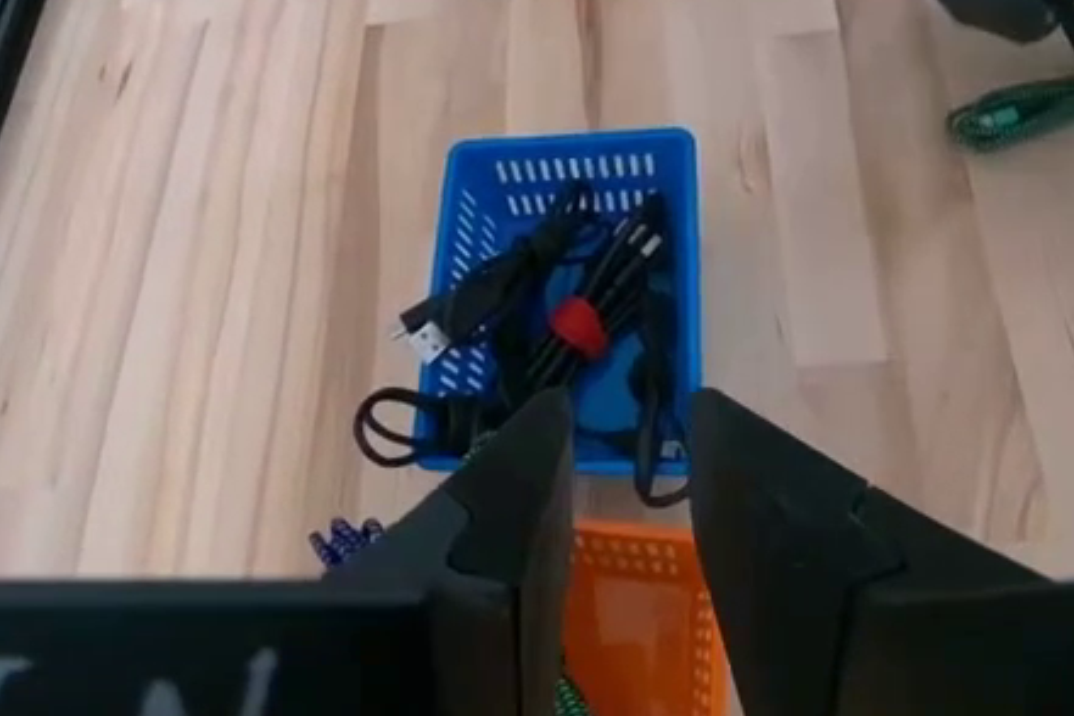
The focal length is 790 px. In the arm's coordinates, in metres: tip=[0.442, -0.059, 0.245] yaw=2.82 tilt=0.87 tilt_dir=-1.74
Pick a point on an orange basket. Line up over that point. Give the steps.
Orange basket: pixel (644, 646)
Spot straight below the gripper: (693, 626)
Offset right in the picture ~ -0.021 m
Offset up in the picture ~ -0.007 m
Picture right, in the arm's axes = (cos(yaw), sin(yaw)) = (cos(2.82), sin(2.82)) = (-0.949, 0.316)
Picture up, in the arm's axes = (-sin(yaw), cos(yaw)) = (-0.316, -0.949)
Move = offset right * picture right + offset up * picture up = -0.021 * (-0.949, 0.316) + (-0.007) * (-0.316, -0.949) = (0.022, 0.000) m
Target = tip + move = (0.442, -0.059) + (0.022, 0.000) = (0.464, -0.059) m
Length of the move = sqrt(0.022**2 + 0.000**2) = 0.022 m
Lined up before the move (within 0.02 m)? 0.022 >= 0.02, so no
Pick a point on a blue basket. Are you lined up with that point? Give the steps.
Blue basket: pixel (502, 179)
Spot straight below the gripper: (693, 626)
Offset right in the picture ~ -0.074 m
Offset up in the picture ~ 0.198 m
Picture right, in the arm's axes = (cos(yaw), sin(yaw)) = (cos(2.82), sin(2.82)) = (-0.949, 0.316)
Picture up, in the arm's axes = (-sin(yaw), cos(yaw)) = (-0.316, -0.949)
Move = offset right * picture right + offset up * picture up = -0.074 * (-0.949, 0.316) + 0.198 * (-0.316, -0.949) = (0.008, -0.211) m
Target = tip + move = (0.442, -0.059) + (0.008, -0.211) = (0.450, -0.270) m
Length of the move = sqrt(0.008**2 + (-0.211)**2) = 0.211 m
Lined up (within 0.02 m)? 0.211 >= 0.02, so no
